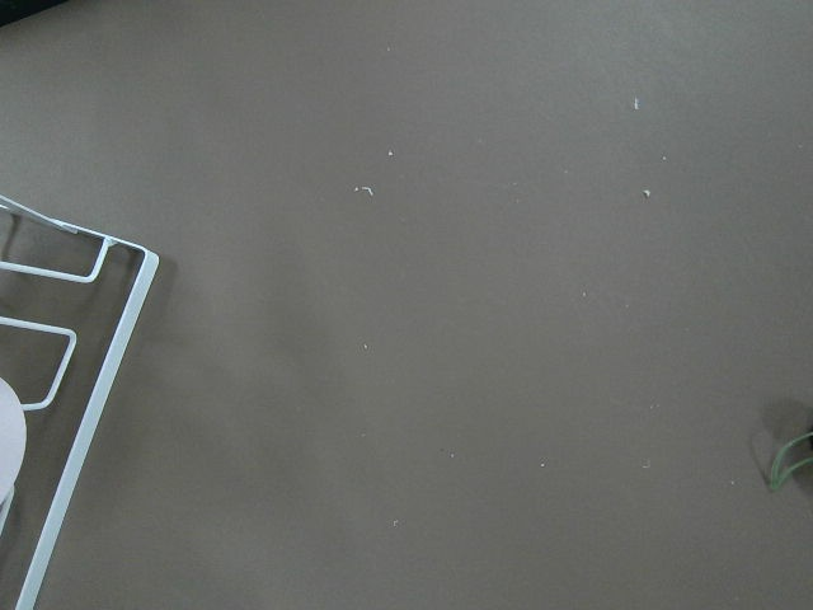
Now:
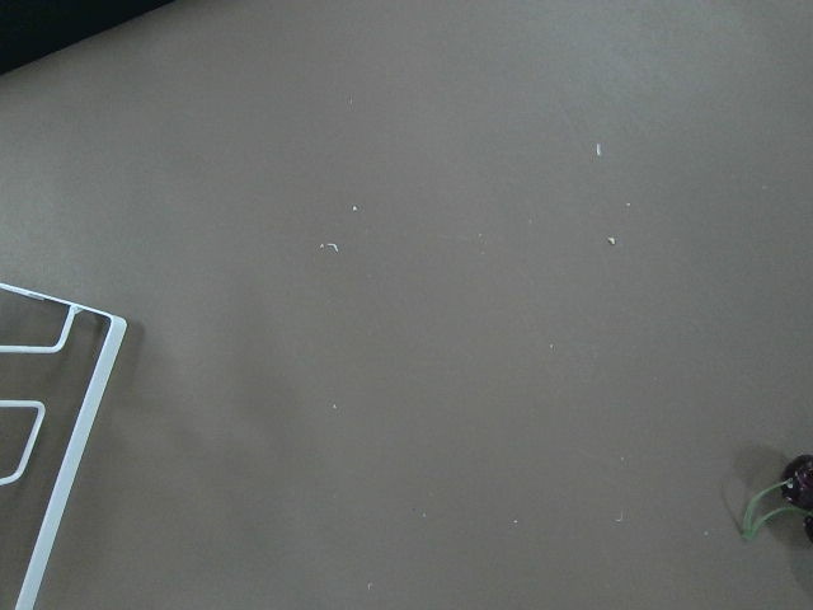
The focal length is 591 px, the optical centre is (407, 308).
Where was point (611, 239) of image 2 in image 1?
[646, 191]
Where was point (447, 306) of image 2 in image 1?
[481, 252]
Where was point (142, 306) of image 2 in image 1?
[175, 242]
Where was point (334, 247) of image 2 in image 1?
[369, 190]
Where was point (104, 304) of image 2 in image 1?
[137, 238]
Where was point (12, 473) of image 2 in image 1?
[41, 399]
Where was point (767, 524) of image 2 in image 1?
[794, 474]
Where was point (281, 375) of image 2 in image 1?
[313, 314]
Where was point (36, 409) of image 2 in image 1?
[68, 337]
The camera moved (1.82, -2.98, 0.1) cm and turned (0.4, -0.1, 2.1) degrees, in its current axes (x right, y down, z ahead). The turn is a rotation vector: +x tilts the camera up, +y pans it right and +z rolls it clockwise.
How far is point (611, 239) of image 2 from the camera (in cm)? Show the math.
In image 1: (646, 191)
Lens distortion: small
Without the rotation = (646, 191) rotated by (-0.4, 0.1, -2.1) degrees = (642, 187)
Shift in y = 187 − 239 = -52 px
Pixels from centre = 187 − 308 = -121 px
Depth = (focal length × move down − pixels from centre × move ahead) ÷ shift = (591 × (-2.98) − (-121) × 0.1) ÷ (-52) = (-1761.18 − (-12.1)) ÷ (-52) = -1749.08 ÷ (-52) = 33.6 cm
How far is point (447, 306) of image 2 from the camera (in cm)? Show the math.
In image 1: (481, 252)
Lens distortion: small
Without the rotation = (481, 252) rotated by (-0.4, 0.1, -2.1) degrees = (480, 253)
Shift in y = 253 − 306 = -53 px
Pixels from centre = 253 − 308 = -55 px
Depth = (focal length × move down − pixels from centre × move ahead) ÷ shift = (591 × (-2.98) − (-55) × 0.1) ÷ (-53) = (-1761.18 − (-5.5)) ÷ (-53) = -1755.68 ÷ (-53) = 33.1 cm
